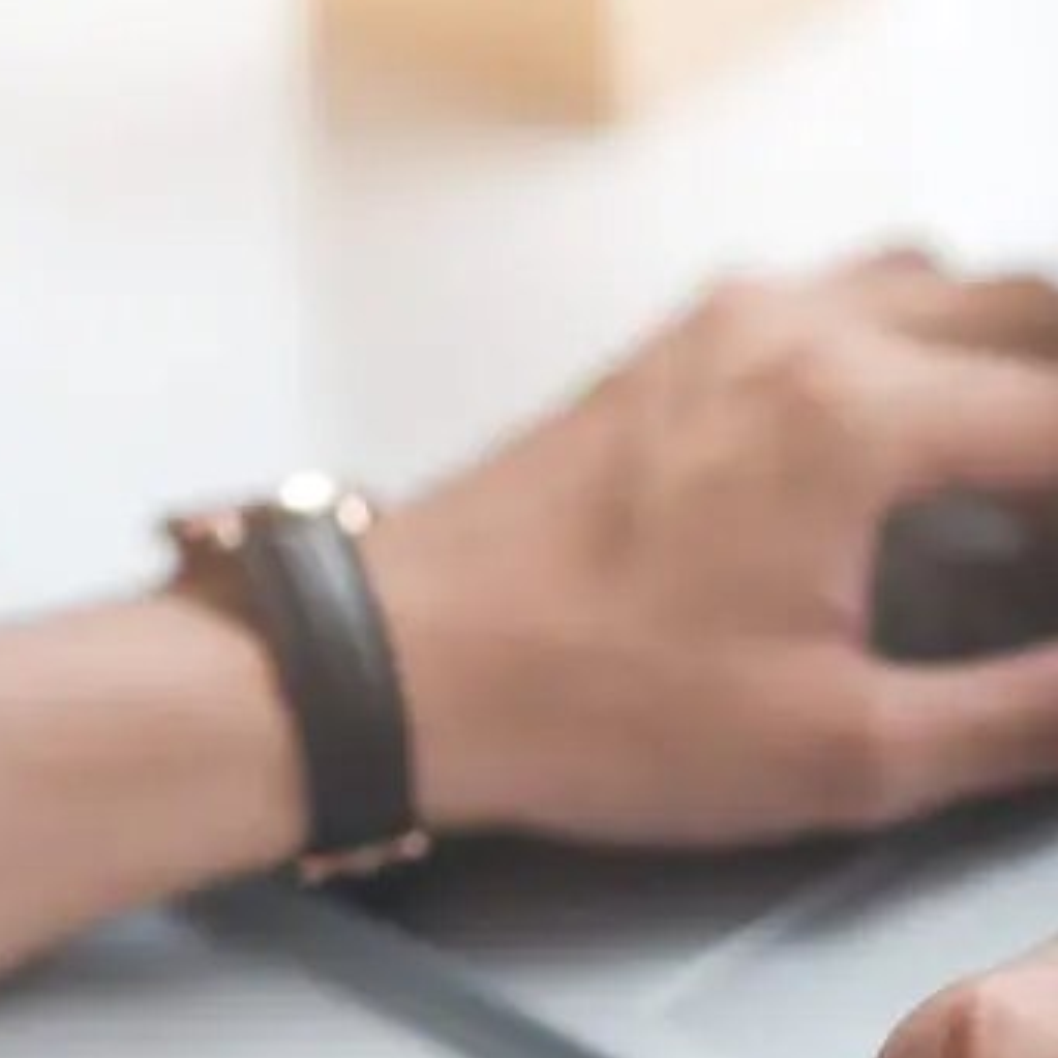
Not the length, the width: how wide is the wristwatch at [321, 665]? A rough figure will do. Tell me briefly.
Maybe 2 centimetres.

